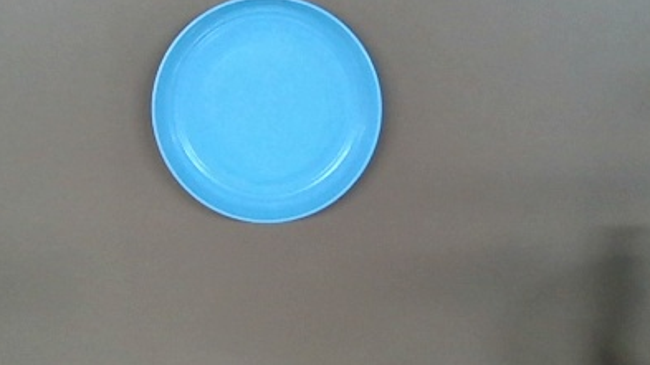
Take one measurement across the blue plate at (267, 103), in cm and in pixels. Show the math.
Actual size ≈ 19.7 cm
Opposite edges: (152, 109), (381, 109)
Apparent size = 381 − 152 = 229 px
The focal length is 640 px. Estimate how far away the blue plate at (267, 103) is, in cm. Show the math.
Depth = focal length × actual size ÷ apparent size = 640 × 19.7 ÷ 229 = 55.1 cm
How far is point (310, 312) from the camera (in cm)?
60.6
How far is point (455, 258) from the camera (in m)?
0.593
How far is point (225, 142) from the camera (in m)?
0.570
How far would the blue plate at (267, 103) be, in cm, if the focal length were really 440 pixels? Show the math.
Depth = focal length × actual size ÷ apparent size = 440 × 19.7 ÷ 229 = 37.9 cm
